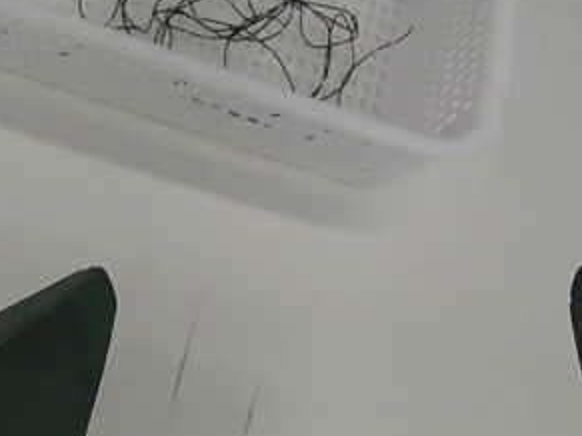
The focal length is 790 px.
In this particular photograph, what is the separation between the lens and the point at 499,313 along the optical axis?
0.482 m

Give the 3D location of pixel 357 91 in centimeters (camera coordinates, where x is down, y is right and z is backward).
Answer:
(-8.7, 4.2, -53.5)

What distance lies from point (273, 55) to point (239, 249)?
0.148 meters

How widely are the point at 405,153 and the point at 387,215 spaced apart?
94 mm

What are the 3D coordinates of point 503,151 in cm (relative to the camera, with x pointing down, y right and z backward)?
(-4.7, 14.7, -54.4)

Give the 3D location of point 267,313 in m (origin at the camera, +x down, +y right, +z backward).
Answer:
(0.054, -0.016, -0.448)

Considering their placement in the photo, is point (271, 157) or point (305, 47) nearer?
point (271, 157)

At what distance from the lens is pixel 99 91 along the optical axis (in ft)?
1.513

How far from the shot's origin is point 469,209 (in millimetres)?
513

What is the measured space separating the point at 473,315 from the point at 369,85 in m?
0.175

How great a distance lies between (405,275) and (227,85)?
17.1 cm

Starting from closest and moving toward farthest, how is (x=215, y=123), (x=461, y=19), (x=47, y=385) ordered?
(x=47, y=385)
(x=215, y=123)
(x=461, y=19)

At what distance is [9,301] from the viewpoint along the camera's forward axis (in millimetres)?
420

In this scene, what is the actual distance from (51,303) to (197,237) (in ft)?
1.105

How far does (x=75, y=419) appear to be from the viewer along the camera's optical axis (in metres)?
0.131

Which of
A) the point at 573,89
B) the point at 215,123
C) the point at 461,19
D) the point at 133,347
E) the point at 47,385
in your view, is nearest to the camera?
the point at 47,385

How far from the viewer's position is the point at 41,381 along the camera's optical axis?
0.117 m

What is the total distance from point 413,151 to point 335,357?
129mm

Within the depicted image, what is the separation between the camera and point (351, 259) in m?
0.476

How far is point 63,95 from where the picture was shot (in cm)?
47.8

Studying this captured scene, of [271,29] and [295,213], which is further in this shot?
[271,29]

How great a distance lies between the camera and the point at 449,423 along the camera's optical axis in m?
0.442
